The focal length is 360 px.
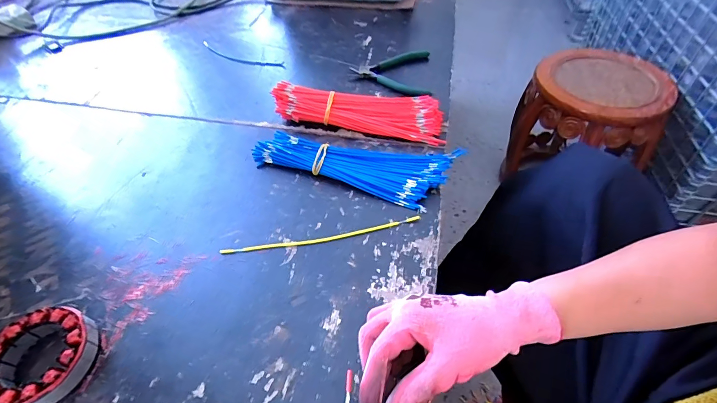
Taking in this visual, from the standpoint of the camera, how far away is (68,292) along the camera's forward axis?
1.259ft

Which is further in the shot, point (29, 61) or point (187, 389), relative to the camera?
point (29, 61)

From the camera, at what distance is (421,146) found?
503mm

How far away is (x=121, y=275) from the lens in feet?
1.293

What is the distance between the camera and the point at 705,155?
0.774 m

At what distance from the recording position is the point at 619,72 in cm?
92.8

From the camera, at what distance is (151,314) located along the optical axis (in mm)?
362

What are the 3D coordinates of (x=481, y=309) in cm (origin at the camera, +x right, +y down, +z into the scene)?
(9.2, 8.1, 26.6)

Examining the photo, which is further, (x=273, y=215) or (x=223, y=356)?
(x=273, y=215)

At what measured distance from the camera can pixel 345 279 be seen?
37.6cm

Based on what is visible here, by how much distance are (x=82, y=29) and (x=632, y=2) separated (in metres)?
1.491

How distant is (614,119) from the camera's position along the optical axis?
814 mm

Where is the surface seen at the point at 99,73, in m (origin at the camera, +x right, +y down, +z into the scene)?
(-0.478, -0.237, 0.660)

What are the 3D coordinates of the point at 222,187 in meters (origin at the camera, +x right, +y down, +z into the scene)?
(-0.179, -0.018, 0.469)

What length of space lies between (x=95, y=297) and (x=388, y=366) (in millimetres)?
320

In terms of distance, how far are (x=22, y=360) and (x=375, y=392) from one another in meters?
0.334

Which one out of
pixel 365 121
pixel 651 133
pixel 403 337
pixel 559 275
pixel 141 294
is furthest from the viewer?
pixel 651 133

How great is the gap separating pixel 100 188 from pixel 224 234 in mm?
204

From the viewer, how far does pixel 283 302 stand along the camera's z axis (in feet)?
1.201

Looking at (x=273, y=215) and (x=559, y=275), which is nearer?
(x=559, y=275)

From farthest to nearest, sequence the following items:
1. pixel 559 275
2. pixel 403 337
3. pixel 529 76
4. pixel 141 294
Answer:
pixel 529 76 > pixel 141 294 > pixel 559 275 > pixel 403 337

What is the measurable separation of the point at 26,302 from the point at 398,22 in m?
0.763

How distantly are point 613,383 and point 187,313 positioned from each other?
0.441 metres
